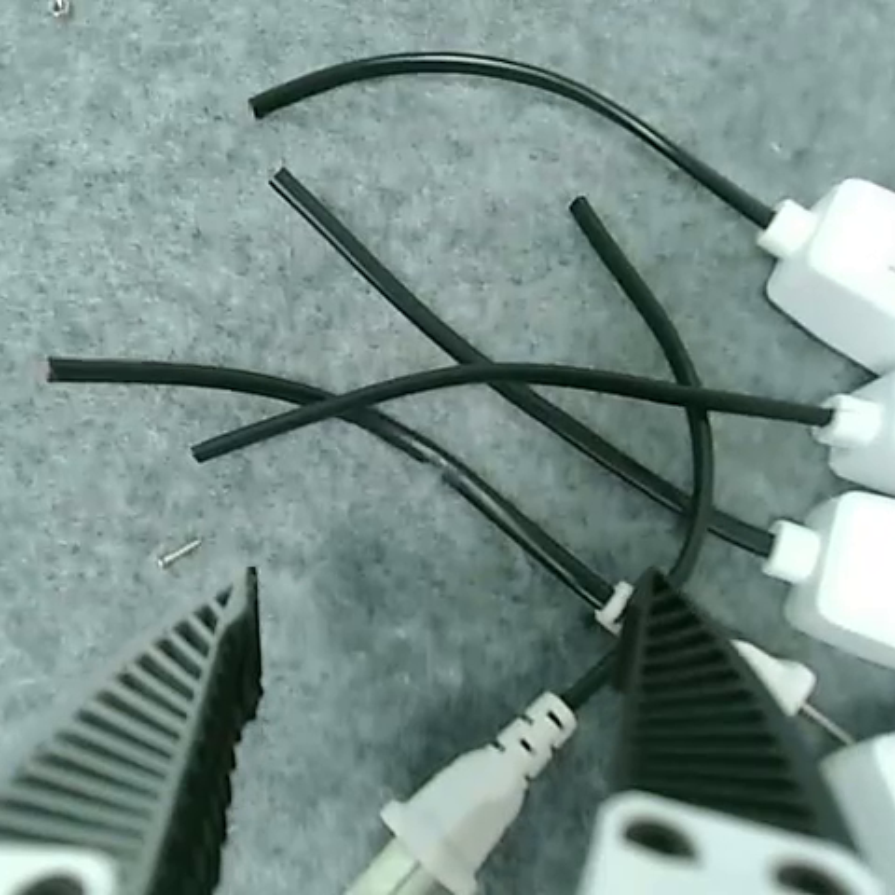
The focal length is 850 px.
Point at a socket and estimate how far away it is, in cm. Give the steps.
Location: (873, 273)
Opposite edges: (852, 179), (852, 358)
Span in pixels = 358 - 179 = 179 px
Actual span ≈ 3.3 cm
Distance from the camera = focal length × actual span / span in pixels = 850 × 3.3 / 179 = 15.7 cm
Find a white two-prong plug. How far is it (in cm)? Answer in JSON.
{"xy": [472, 810], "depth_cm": 12.3}
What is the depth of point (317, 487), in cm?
14.9
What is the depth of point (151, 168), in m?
0.157
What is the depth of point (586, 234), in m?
0.164
